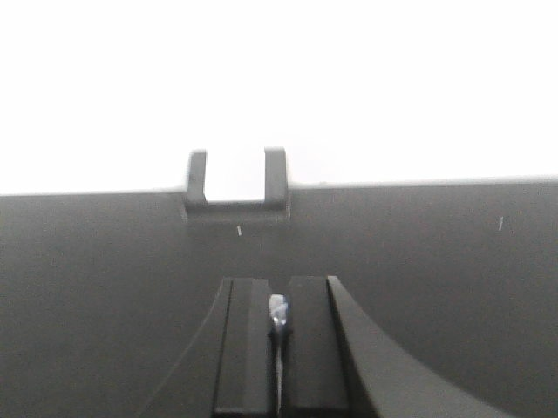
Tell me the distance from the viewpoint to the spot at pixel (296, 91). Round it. 61 centimetres
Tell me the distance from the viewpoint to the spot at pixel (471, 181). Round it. 68 centimetres
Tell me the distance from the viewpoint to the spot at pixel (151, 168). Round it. 68 centimetres
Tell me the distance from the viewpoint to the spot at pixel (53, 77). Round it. 61 centimetres
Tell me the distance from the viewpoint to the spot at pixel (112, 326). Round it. 44 centimetres
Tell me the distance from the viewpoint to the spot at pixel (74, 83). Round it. 62 centimetres
